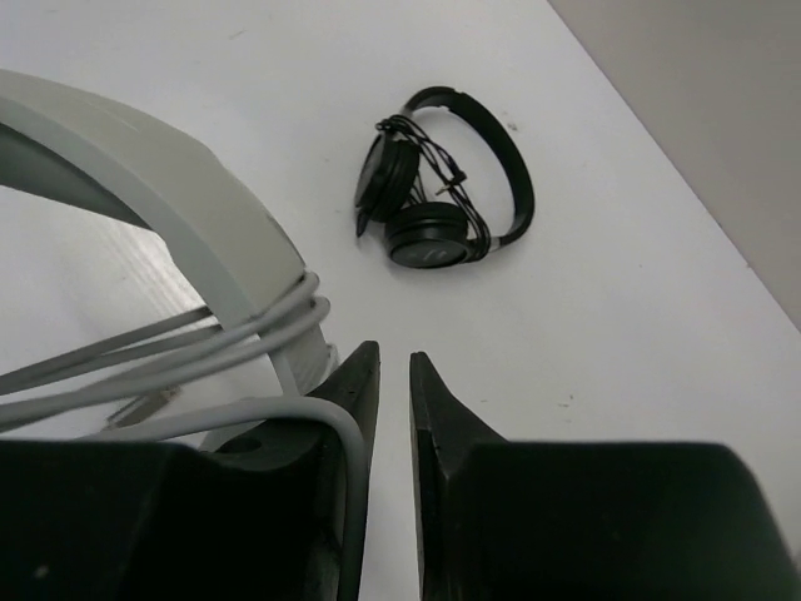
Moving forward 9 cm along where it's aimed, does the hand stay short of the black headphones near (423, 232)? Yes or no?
Yes
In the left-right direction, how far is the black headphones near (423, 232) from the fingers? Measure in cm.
Right: 1.4 cm
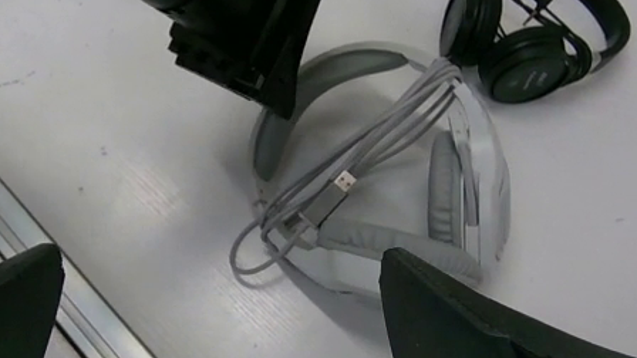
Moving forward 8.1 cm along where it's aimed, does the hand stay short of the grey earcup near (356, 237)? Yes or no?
Yes
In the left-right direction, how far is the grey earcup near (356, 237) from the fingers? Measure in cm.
Right: 8.1 cm
